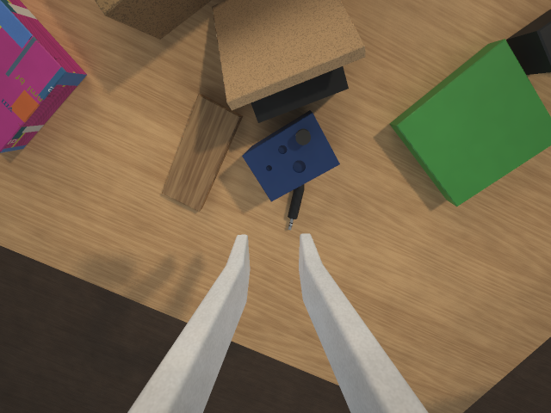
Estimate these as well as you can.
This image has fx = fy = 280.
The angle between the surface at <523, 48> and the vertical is 0 degrees.
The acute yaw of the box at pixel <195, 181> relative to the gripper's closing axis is 62 degrees.
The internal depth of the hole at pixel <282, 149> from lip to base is 0.3 cm.
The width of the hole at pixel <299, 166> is 1.0 cm.
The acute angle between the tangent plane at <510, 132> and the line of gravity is 90 degrees.
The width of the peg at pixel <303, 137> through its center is 1.1 cm.
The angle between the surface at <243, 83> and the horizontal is 45 degrees.
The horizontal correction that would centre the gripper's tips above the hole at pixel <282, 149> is 3.0 cm.
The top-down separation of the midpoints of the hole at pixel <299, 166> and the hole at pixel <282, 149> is 1.8 cm.
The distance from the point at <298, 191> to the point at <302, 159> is 5.4 cm.
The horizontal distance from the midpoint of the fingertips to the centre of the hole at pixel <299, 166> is 2.1 cm.
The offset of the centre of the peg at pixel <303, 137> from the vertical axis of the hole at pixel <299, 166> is 2.3 cm.
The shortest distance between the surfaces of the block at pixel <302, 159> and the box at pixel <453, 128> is 5.3 cm.
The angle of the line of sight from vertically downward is 21 degrees.
